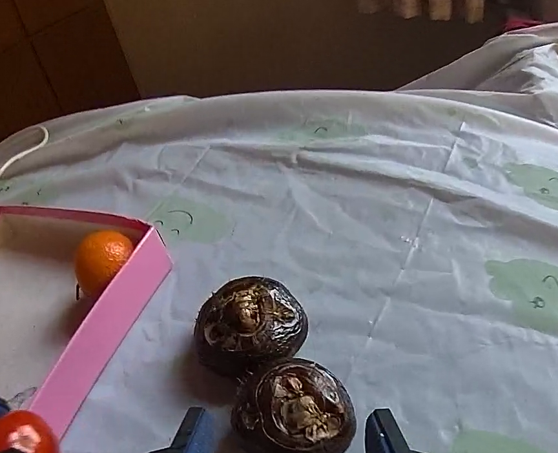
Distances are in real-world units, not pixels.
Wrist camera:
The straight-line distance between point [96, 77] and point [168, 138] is 140.2 cm.
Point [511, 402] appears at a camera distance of 12.7 cm.
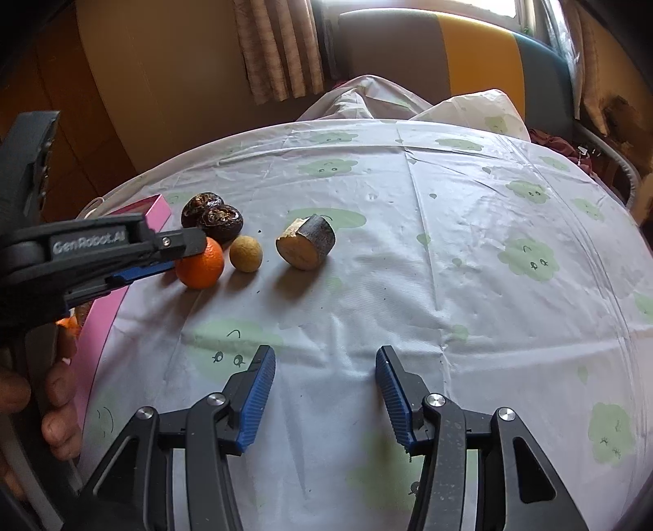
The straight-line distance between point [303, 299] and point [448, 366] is 9.6 cm.
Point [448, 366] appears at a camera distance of 11.6 cm.
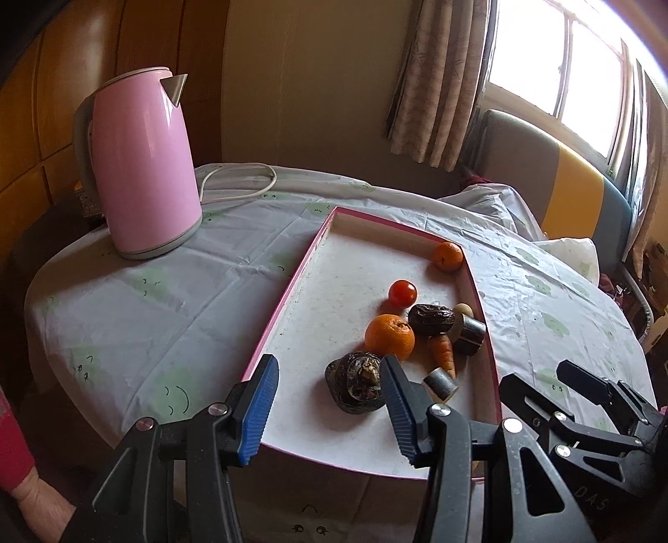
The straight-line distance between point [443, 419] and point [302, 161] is 148.9 cm.
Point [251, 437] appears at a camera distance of 7.2 cm.
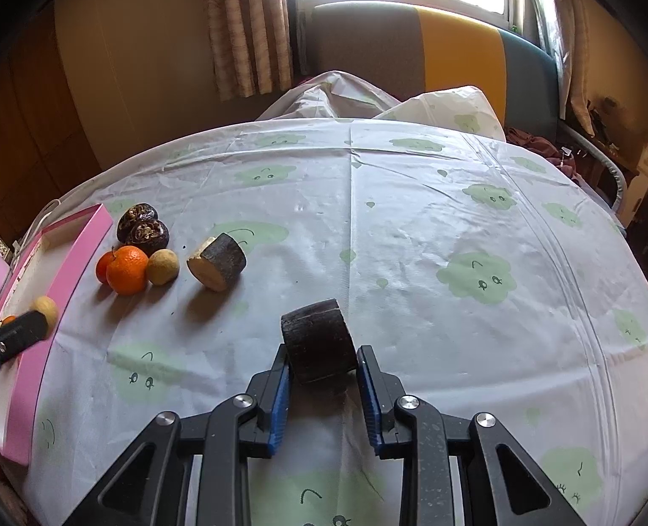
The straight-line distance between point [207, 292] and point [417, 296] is 13.5 cm.
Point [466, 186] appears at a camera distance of 23.0 cm.
